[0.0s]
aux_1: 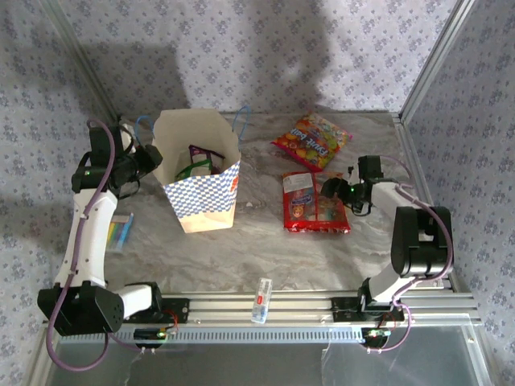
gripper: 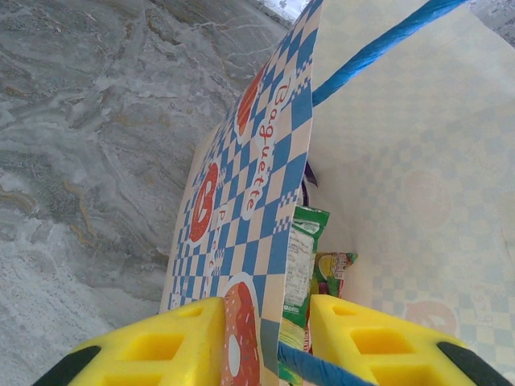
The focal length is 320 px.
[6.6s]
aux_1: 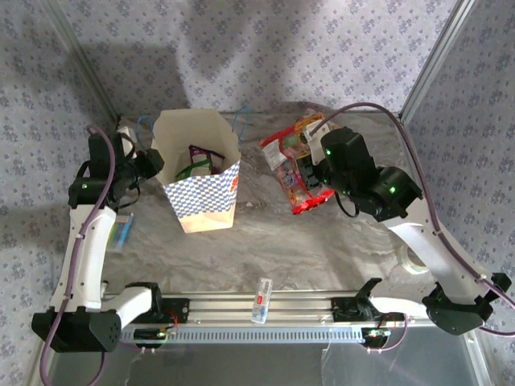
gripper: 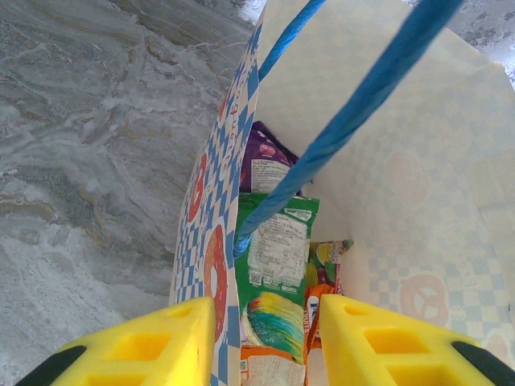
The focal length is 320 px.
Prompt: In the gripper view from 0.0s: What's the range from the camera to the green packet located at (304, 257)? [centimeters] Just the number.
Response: 28.5

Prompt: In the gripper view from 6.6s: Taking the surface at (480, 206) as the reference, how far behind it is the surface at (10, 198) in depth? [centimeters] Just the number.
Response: 6.0

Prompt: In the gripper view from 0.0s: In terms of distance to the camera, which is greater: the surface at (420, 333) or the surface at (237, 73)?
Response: surface at (237, 73)

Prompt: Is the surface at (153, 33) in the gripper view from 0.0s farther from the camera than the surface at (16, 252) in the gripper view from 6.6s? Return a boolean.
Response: True

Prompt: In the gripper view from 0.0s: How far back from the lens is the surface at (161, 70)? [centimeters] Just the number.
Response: 37.4

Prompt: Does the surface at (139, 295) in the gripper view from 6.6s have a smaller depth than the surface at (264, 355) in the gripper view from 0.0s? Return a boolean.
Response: False

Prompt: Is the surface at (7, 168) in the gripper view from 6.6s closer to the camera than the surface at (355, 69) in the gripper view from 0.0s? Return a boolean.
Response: False

